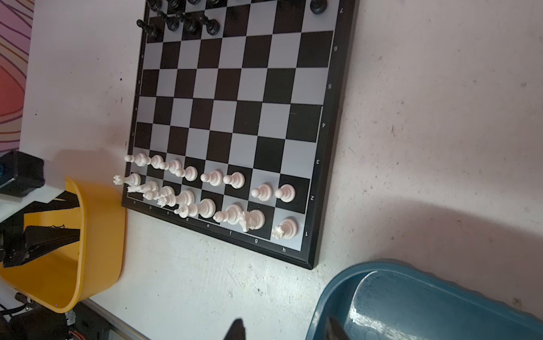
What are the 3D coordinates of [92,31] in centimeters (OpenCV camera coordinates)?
(-29.1, -21.1, 45.0)

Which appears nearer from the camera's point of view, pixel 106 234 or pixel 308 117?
pixel 308 117

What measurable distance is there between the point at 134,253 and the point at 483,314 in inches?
15.80

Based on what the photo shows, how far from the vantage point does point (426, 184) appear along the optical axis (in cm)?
21.4

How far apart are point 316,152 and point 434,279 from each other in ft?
0.433

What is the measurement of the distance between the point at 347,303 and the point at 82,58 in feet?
1.745

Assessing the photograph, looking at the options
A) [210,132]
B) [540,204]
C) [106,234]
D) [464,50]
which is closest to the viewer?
[540,204]

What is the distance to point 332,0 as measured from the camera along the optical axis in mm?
246

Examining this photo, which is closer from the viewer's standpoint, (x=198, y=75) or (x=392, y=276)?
(x=392, y=276)

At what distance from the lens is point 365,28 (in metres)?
0.246

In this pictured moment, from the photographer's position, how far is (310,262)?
0.240 m

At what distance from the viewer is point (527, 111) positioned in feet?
0.615

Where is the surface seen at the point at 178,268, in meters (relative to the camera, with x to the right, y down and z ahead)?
(-0.119, 0.119, 0.337)

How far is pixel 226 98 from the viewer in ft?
0.965

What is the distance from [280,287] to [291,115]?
16.5cm

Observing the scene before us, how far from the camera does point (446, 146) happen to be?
209 millimetres

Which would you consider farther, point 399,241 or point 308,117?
point 308,117

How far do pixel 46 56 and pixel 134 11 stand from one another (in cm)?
24.9

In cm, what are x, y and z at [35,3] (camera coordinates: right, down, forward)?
(-45.9, -30.3, 54.4)

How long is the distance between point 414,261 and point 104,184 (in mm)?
404

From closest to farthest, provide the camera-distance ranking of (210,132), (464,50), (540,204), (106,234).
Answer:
(540,204) → (464,50) → (210,132) → (106,234)

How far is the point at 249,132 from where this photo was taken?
278 mm

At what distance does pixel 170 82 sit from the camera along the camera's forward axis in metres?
0.336
